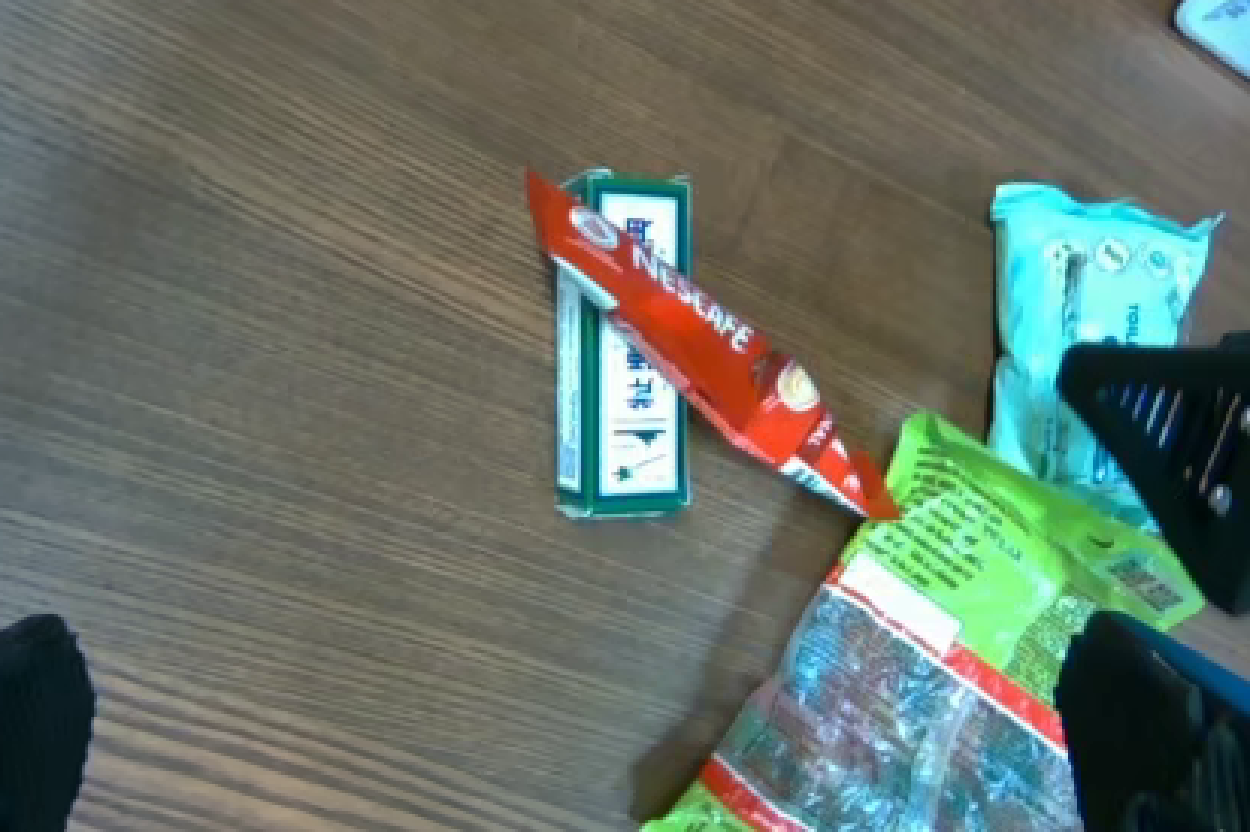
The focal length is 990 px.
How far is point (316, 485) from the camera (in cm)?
27.3
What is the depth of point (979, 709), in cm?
31.7
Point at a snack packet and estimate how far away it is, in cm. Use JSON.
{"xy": [743, 382], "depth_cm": 28.4}
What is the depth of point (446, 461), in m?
0.285
